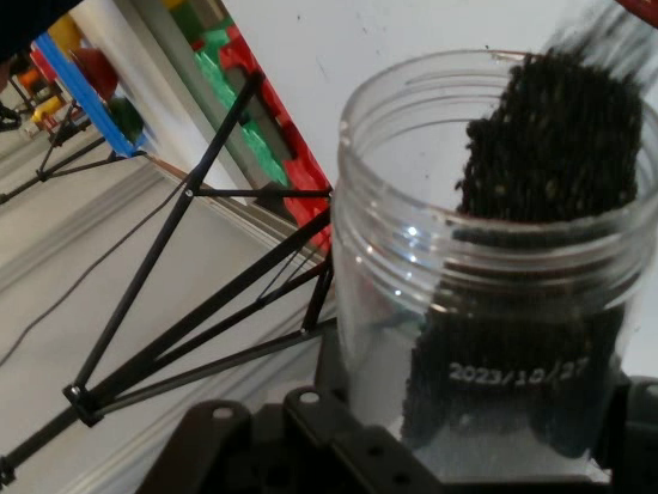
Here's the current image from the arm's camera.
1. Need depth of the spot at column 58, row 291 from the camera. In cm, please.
about 252.6cm
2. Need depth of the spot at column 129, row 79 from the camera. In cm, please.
about 162.4cm
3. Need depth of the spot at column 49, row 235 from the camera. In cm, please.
about 298.0cm
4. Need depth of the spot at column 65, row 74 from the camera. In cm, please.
about 205.0cm
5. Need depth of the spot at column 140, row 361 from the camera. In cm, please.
about 92.6cm
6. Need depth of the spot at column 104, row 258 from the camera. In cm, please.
about 251.1cm
